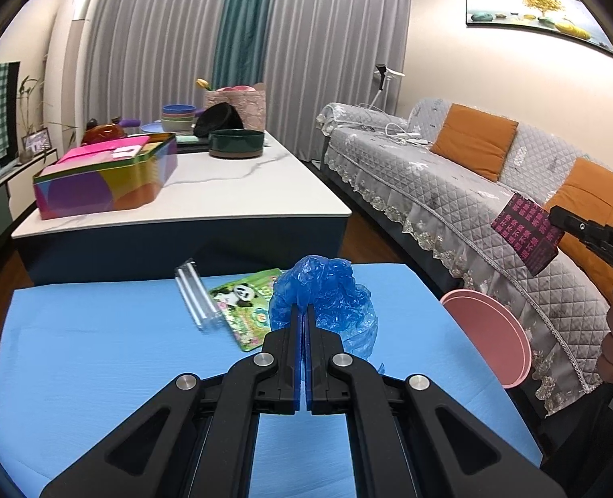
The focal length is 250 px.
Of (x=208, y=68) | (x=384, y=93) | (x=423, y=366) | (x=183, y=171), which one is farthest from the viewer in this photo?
(x=384, y=93)

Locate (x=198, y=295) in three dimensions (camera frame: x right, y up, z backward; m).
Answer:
(-0.132, -0.057, -0.279)

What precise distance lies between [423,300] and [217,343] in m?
0.31

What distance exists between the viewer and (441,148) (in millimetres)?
1260

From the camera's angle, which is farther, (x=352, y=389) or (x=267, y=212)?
(x=267, y=212)

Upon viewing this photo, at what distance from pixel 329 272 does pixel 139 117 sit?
87.11 inches

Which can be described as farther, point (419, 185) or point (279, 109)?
point (279, 109)

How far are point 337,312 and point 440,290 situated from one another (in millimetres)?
857

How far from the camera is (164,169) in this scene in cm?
36.3

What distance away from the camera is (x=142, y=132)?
1.983 feet

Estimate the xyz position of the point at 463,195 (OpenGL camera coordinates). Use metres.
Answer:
(0.507, 0.174, -0.668)

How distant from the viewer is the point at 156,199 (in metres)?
0.32

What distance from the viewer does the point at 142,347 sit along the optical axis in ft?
0.74

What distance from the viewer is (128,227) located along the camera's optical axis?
26.2 centimetres

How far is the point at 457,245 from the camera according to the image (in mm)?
701

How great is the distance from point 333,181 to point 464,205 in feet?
3.92

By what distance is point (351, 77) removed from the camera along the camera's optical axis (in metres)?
1.83

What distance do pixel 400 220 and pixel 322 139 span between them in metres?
1.47

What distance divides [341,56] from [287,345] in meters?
2.39

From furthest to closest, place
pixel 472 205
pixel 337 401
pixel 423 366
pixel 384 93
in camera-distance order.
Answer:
pixel 384 93 > pixel 472 205 > pixel 423 366 > pixel 337 401

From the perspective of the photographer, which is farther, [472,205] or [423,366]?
[472,205]

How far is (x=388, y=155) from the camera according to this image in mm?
1020

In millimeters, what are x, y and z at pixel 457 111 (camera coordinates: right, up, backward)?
(946, 859, -1159)
